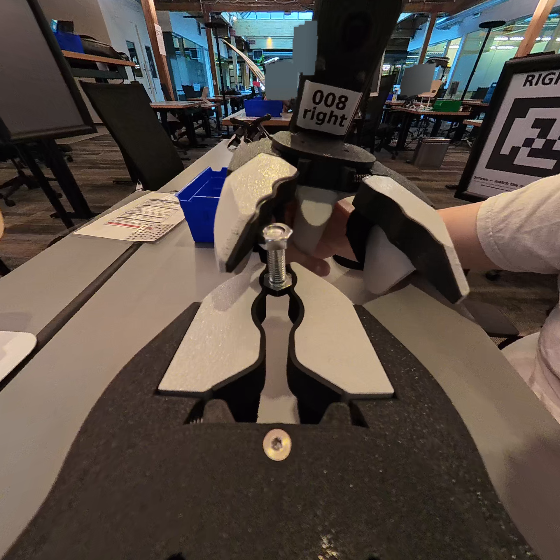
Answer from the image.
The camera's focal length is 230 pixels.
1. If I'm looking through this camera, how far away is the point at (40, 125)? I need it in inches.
24.7 in
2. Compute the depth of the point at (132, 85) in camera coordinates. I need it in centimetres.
111.0 cm
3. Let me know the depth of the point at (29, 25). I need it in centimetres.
57.8 cm
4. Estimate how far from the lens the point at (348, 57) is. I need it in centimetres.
13.8 cm
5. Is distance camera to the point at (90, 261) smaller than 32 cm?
no
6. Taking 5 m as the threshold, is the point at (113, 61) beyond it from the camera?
no
